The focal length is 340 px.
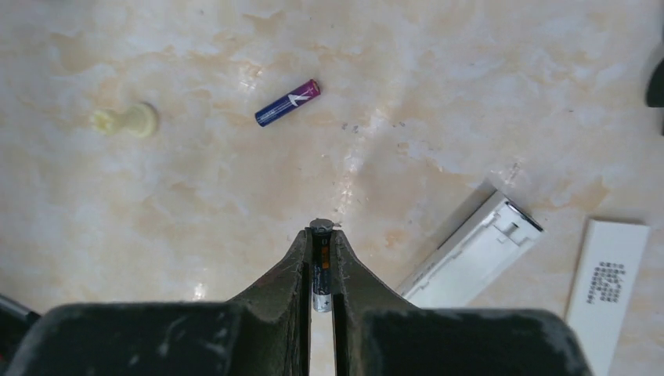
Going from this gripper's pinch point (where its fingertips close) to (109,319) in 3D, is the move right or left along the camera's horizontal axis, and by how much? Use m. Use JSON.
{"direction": "left", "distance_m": 0.018}

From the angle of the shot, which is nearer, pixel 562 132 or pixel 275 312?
pixel 275 312

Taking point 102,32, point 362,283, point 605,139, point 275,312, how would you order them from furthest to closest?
1. point 102,32
2. point 605,139
3. point 362,283
4. point 275,312

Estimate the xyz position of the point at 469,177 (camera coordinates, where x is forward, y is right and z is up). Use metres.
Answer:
(0.201, 0.081, 0.008)

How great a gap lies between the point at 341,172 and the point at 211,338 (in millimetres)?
188

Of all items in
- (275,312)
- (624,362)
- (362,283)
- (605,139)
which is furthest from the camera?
(624,362)

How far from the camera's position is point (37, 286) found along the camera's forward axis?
0.999 feet

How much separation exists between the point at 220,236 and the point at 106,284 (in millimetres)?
125

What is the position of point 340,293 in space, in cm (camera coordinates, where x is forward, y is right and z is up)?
(8.3, 0.2, -2.5)

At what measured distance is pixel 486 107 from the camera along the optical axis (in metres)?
0.190

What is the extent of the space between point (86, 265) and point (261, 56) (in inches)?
9.20

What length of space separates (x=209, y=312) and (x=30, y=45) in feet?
1.055

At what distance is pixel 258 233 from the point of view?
0.790ft

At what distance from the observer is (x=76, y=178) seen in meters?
0.266

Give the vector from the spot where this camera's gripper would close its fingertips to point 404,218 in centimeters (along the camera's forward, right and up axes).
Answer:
(6.6, 5.0, 0.2)

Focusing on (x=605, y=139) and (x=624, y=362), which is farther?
(x=624, y=362)

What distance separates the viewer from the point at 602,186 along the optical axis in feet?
0.610

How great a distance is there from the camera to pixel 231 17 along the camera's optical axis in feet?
0.688

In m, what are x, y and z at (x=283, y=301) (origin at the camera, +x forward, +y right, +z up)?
(0.076, -0.011, -0.025)

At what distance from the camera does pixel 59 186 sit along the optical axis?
0.272 m

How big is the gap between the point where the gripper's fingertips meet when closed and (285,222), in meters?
0.090

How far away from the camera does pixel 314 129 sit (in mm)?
214

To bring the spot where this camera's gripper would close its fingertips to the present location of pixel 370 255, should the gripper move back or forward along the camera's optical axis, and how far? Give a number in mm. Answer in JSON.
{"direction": "forward", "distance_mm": 77}

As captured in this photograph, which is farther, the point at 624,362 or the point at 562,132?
the point at 624,362

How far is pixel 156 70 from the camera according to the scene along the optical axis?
229 mm

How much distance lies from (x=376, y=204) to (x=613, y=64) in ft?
0.475

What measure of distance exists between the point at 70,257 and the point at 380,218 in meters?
0.268
